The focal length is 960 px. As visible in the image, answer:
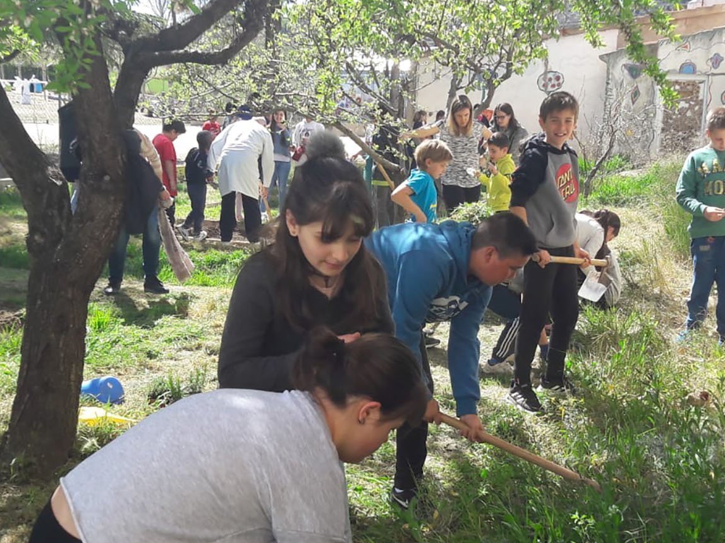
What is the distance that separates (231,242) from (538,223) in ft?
23.0

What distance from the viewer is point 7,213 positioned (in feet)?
44.1

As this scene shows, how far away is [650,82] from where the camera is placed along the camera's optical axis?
20.9 metres

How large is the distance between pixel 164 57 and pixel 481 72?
219 inches

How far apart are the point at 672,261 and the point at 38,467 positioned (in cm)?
621

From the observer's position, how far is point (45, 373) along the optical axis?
4.31 m

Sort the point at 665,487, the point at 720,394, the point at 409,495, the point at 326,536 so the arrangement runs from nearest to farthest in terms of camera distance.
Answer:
the point at 326,536
the point at 665,487
the point at 409,495
the point at 720,394

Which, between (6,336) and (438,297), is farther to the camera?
(6,336)

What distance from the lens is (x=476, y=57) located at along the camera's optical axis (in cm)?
956

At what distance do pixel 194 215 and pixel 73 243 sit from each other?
8160 millimetres

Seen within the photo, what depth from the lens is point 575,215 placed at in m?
5.86

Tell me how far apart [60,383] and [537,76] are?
2275cm

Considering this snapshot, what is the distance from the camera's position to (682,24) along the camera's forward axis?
20914 mm

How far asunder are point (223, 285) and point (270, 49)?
3.62 meters

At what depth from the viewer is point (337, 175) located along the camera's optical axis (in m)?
2.73

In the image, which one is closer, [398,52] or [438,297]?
[438,297]

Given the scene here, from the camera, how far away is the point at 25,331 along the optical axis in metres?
4.36

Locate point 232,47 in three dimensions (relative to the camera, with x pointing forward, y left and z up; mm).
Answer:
(5608, 744, 1285)

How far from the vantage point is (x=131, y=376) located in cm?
607

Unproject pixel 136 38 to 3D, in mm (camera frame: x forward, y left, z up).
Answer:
(5128, 1179, 1215)

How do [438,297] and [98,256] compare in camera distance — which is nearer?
[438,297]

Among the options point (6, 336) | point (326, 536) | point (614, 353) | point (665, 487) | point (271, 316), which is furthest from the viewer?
point (6, 336)

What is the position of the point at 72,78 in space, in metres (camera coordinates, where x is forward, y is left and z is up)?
(3.28, 0.97, 0.64)
